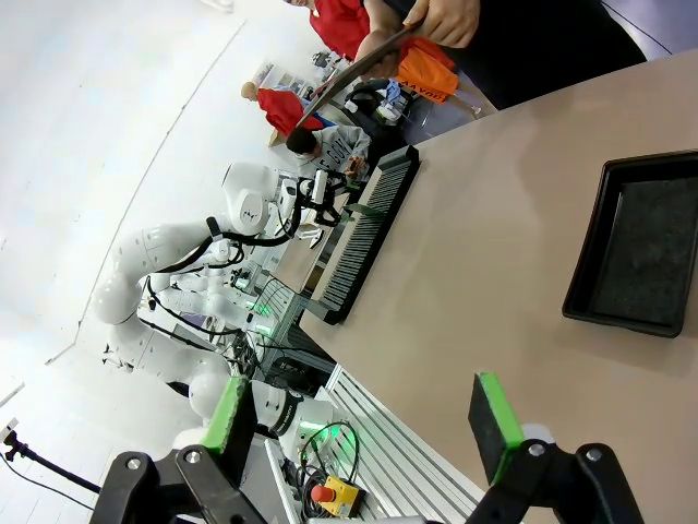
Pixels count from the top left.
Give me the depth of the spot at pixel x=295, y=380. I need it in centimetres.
258.8 centimetres
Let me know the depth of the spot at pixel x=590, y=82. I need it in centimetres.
47.8 centimetres
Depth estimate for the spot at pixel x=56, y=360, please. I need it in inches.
145.3 inches
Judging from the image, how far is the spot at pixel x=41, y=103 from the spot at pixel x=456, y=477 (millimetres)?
6129 millimetres
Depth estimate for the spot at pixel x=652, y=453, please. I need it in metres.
0.222 metres
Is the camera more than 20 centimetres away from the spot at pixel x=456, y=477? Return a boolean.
true
